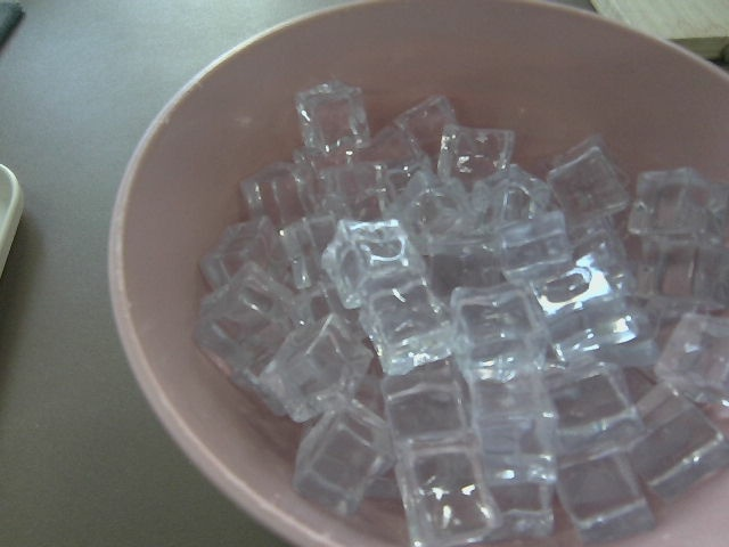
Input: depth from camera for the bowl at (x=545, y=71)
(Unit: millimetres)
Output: Approximately 218 millimetres
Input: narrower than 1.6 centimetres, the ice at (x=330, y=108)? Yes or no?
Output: No
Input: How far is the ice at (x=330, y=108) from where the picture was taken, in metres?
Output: Approximately 0.220 metres
